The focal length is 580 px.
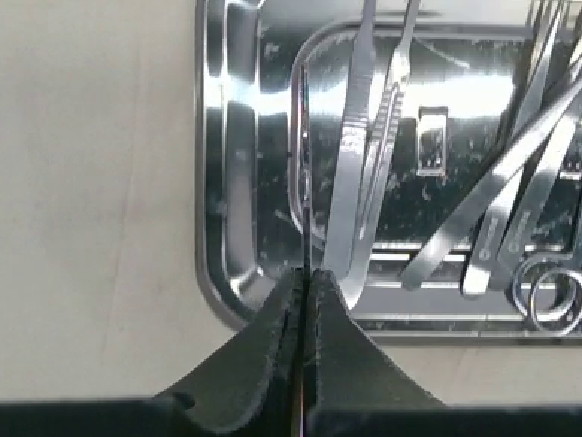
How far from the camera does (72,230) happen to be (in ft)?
0.810

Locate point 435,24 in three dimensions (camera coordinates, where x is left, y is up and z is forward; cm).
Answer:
(-5.7, 7.7, 22.2)

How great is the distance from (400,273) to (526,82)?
0.093 m

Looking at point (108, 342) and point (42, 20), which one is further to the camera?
point (108, 342)

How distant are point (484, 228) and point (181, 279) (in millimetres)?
127

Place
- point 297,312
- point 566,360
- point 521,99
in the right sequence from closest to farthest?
1. point 297,312
2. point 521,99
3. point 566,360

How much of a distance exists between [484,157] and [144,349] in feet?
0.535

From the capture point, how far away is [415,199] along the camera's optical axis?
9.23 inches

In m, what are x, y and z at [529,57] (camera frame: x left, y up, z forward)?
(-0.095, 0.065, 0.222)

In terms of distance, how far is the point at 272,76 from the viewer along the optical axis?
9.01 inches

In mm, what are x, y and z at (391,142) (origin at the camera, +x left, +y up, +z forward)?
(-41, 31, 230)

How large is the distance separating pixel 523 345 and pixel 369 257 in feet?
0.255

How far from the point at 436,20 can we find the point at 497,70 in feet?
0.105

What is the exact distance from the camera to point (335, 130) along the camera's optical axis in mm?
231

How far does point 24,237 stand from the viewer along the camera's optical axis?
0.815 ft

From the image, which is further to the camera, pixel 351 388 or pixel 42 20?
pixel 42 20

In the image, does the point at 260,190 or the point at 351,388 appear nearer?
the point at 351,388

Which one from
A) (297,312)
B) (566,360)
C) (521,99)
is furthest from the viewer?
(566,360)

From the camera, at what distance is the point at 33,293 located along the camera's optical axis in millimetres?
253

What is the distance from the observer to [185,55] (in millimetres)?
231

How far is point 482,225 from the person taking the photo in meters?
0.234

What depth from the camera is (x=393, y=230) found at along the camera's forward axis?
23.7 cm
